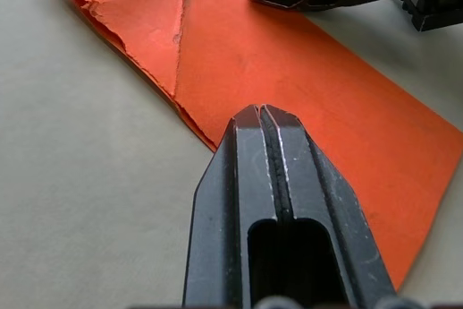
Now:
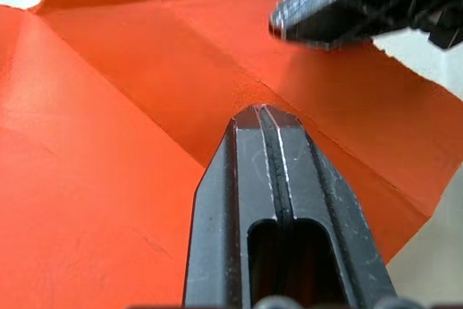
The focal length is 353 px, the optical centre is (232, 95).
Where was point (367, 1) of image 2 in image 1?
on the gripper
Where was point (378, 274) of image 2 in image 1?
on the gripper
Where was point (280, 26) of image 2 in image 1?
moved
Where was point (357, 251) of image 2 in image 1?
on the gripper
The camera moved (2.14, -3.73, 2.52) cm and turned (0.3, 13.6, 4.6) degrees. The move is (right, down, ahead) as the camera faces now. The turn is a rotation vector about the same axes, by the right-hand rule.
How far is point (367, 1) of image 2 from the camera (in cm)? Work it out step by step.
In image 1: it moves with the camera, so can't triangulate
Depth ≈ 9.8 cm
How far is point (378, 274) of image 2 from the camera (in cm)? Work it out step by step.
In image 1: it moves with the camera, so can't triangulate
Depth ≈ 5.3 cm
